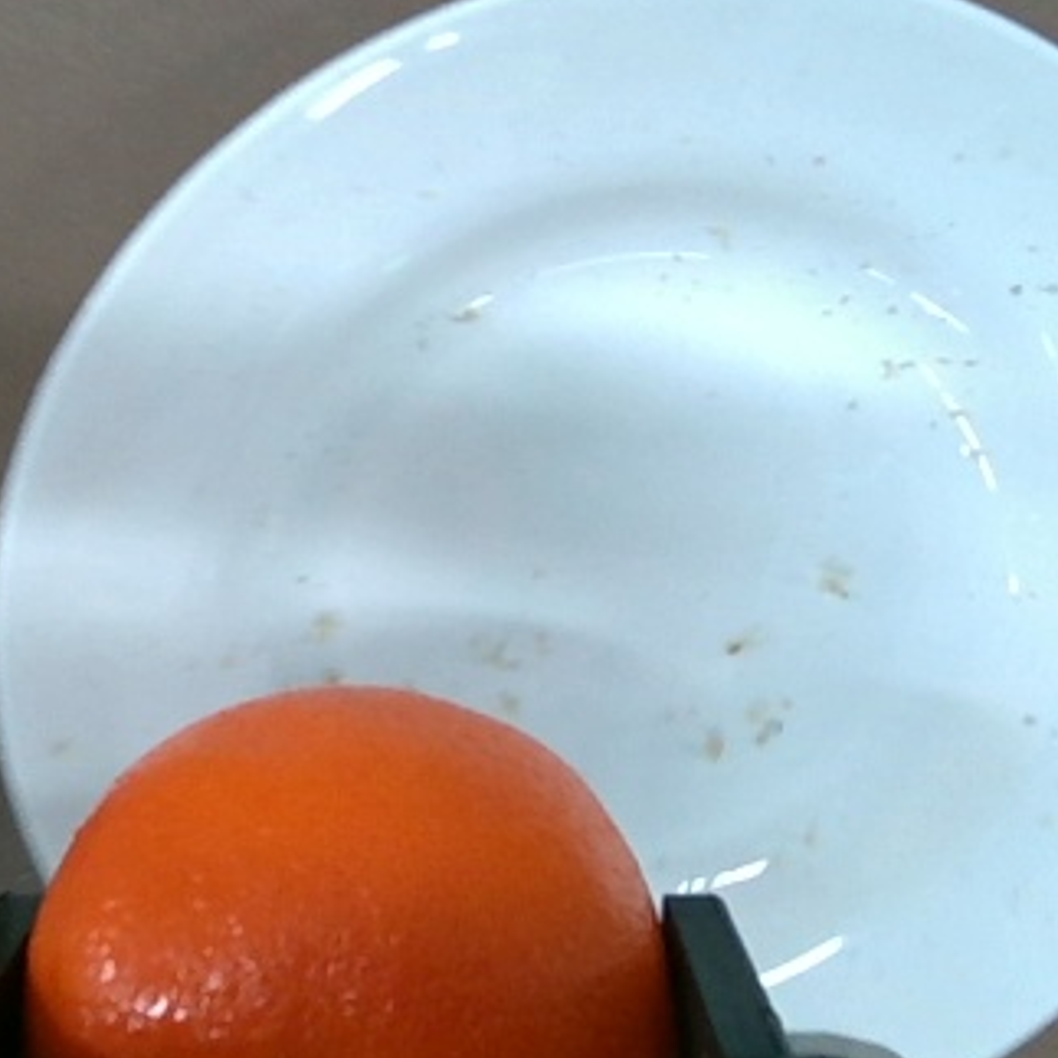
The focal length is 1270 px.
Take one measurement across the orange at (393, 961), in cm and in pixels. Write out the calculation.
Physical size ≈ 6.6 cm
Edge pixels: (31, 961), (663, 961)
Size in the image = 663 - 31 = 632 px
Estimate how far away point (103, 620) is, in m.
0.21
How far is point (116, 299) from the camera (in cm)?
19.0
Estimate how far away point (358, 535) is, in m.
0.23
